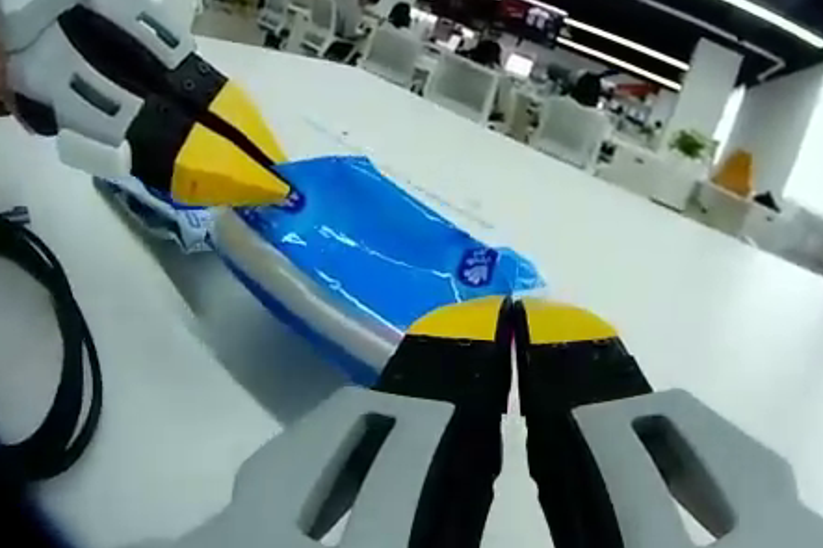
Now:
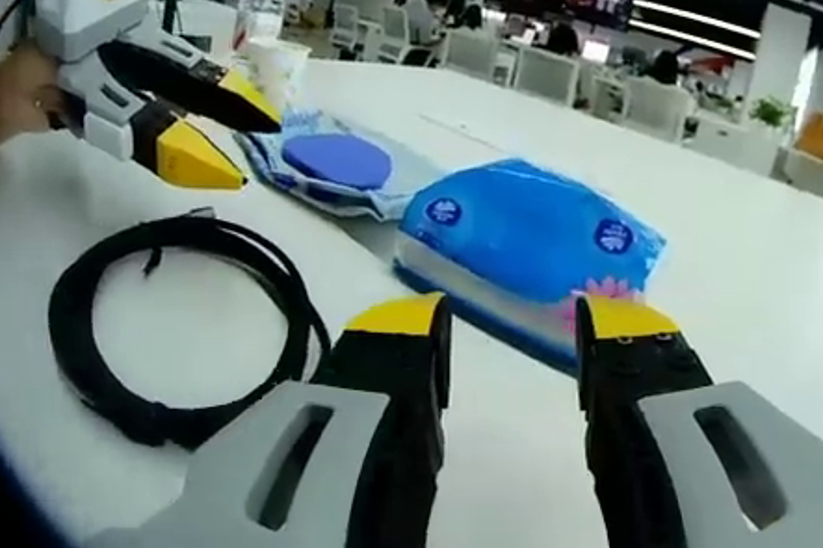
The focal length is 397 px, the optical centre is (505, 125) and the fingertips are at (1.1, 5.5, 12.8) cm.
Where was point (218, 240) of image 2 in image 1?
[21, 248]
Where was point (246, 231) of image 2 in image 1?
[39, 242]
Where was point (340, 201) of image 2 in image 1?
[153, 219]
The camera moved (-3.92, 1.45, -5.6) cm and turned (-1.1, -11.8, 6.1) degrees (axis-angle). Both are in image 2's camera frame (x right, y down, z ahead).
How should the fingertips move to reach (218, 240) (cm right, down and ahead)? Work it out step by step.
In image 1: (21, 248)
Lens distortion: too large to triangulate
Depth by eye ≈ 15.6 cm
Right of the camera ≈ -14.7 cm
Down from the camera ≈ 5.9 cm
Offset = (right, down, depth) − fingertips = (-14.7, 5.9, 15.6) − (1.1, 5.5, 12.8) = (-15.8, 0.4, 2.8) cm
Would the fingertips close on that exact spot? no
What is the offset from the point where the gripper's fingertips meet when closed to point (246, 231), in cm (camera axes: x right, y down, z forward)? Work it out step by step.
In image 1: (39, 242)
Lens distortion: too large to triangulate
Depth by eye ≈ 16.3 cm
Right of the camera ≈ -13.1 cm
Down from the camera ≈ 5.4 cm
Offset = (right, down, depth) − fingertips = (-13.1, 5.4, 16.3) − (1.1, 5.5, 12.8) = (-14.2, -0.1, 3.5) cm
Would the fingertips close on that exact spot? no
